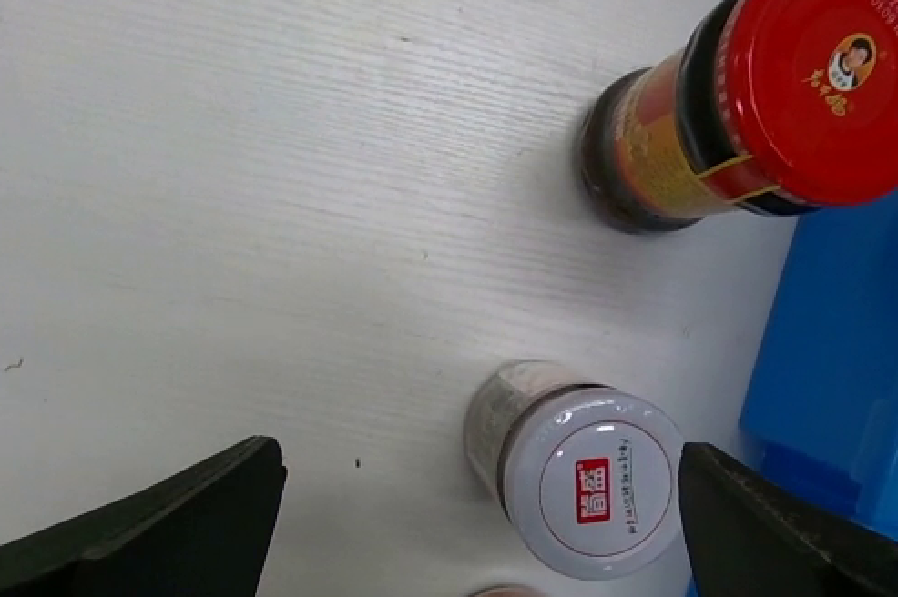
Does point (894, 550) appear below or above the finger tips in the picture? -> below
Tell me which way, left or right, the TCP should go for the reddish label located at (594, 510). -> right
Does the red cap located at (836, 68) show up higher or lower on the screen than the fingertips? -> higher
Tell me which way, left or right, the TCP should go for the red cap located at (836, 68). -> right
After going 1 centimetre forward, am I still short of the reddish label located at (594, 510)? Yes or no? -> yes
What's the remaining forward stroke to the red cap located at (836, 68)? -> ~0.093 metres
